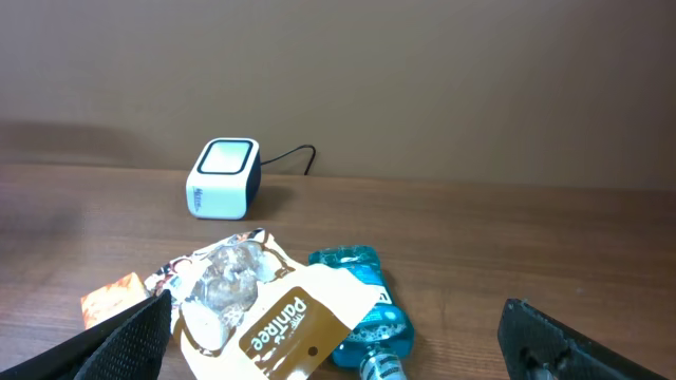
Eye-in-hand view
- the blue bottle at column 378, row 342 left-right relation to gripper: right
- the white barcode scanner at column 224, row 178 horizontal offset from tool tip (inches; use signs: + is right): -6.2
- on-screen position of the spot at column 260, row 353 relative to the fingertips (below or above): below
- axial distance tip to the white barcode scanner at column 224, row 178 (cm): 37.3
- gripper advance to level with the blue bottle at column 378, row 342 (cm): 12.4
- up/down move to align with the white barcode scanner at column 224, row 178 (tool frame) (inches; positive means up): -4.6
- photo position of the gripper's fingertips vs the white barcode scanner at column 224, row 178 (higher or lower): lower
